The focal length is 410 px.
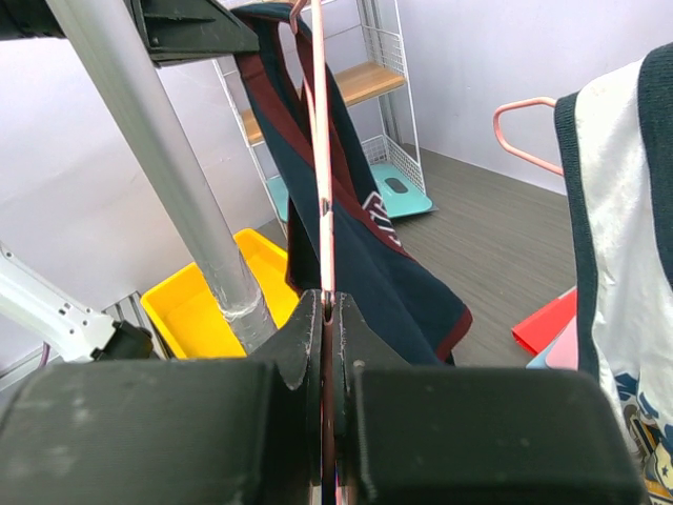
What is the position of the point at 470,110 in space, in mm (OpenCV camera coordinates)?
(274, -291, 847)

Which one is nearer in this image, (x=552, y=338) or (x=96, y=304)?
(x=552, y=338)

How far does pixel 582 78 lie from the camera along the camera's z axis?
2.073ft

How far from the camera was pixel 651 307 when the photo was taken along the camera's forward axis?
22.9cm

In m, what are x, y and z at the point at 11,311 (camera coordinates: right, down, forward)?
(-0.385, 0.071, 0.479)

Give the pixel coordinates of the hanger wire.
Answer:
[321,157]

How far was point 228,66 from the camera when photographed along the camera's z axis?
0.792 metres

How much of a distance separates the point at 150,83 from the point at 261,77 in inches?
7.43

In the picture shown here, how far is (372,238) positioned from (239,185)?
62.2 cm

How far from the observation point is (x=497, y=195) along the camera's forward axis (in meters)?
0.810

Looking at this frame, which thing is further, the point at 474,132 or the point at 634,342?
the point at 474,132

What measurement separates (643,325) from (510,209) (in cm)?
55.7

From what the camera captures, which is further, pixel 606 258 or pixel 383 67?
pixel 383 67

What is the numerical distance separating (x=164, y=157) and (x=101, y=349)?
1.572 ft

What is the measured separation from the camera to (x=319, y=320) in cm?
11.1

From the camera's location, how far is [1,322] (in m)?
0.735

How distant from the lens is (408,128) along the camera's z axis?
103.7 centimetres

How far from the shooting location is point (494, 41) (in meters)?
0.720
